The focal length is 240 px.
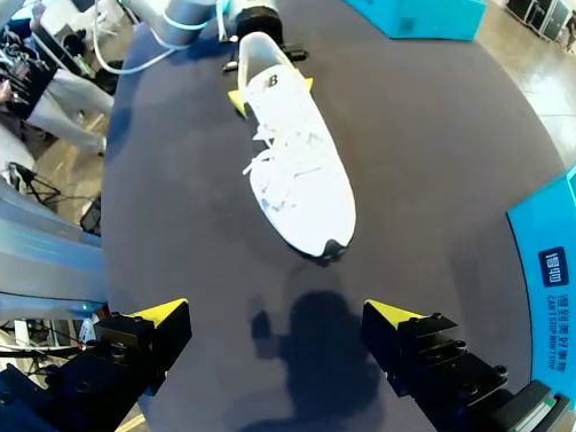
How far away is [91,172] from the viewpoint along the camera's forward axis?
1.359m

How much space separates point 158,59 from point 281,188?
0.516 metres

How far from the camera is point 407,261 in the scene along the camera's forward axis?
0.268m

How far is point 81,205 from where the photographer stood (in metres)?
1.293

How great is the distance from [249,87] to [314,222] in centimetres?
17.1

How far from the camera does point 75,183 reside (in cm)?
136.9

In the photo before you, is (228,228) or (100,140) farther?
(100,140)

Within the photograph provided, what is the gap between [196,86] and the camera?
0.389m

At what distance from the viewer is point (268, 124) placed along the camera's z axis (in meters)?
0.245

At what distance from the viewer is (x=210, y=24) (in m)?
0.467

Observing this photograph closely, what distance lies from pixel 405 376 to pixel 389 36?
0.568 metres

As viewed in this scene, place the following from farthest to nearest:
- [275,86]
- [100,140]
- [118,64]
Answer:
[118,64] > [100,140] > [275,86]

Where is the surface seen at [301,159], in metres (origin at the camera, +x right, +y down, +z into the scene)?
(0.014, -0.056, 0.238)

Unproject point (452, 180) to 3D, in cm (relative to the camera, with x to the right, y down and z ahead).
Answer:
(23.9, -5.1, 28.8)

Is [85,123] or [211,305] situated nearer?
[211,305]

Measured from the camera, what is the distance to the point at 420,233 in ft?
0.903

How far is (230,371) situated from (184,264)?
15.5 centimetres

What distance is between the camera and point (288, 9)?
44.7cm

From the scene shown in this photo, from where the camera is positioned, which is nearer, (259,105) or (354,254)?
(259,105)

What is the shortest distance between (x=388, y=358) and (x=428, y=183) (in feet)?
0.912

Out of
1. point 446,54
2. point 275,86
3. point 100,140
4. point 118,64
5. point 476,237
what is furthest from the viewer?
point 118,64

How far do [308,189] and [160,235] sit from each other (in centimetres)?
22.3

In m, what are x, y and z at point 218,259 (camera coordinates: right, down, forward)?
(-0.088, 0.055, 0.294)
